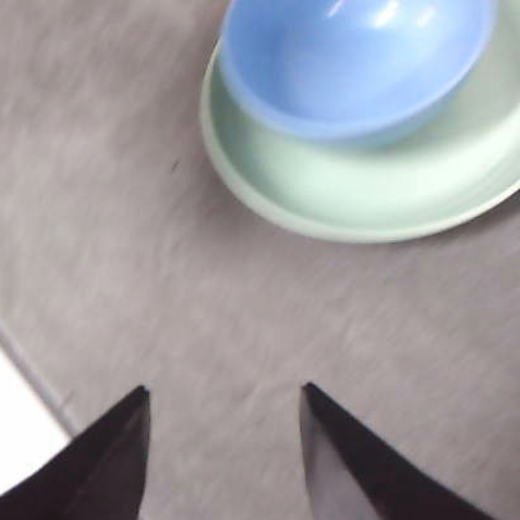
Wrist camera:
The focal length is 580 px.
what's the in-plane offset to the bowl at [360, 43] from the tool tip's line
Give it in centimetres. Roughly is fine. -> right by 8 cm, up by 7 cm
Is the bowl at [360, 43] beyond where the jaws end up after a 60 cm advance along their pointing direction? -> no
